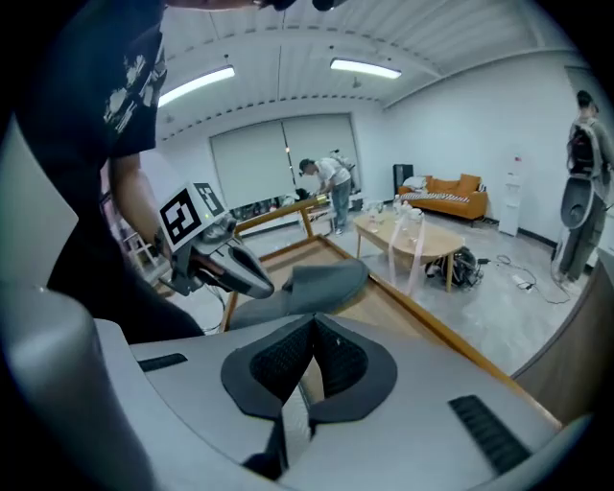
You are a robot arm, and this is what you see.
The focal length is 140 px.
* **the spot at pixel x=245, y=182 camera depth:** 3.00 m
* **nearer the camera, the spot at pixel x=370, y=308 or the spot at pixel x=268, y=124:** the spot at pixel x=370, y=308
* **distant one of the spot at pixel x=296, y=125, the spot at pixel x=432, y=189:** the spot at pixel x=296, y=125
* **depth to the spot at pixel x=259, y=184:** 3.09 m
